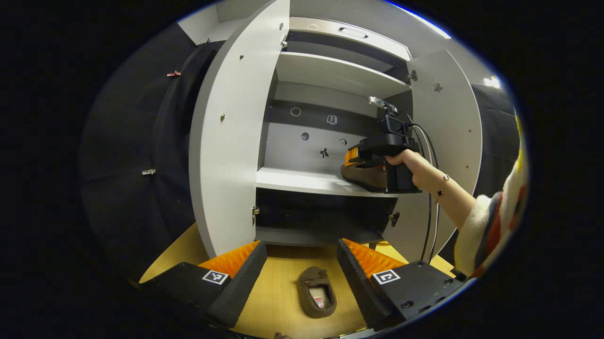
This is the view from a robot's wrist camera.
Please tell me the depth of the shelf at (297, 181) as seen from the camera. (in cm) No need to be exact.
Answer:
44
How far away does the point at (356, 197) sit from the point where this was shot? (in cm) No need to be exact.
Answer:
69
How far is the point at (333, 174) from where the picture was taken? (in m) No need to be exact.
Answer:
0.63
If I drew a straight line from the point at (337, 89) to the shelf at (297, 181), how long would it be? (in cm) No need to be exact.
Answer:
53
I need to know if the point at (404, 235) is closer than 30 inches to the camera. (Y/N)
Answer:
Y
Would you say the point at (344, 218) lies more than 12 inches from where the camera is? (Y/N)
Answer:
Y
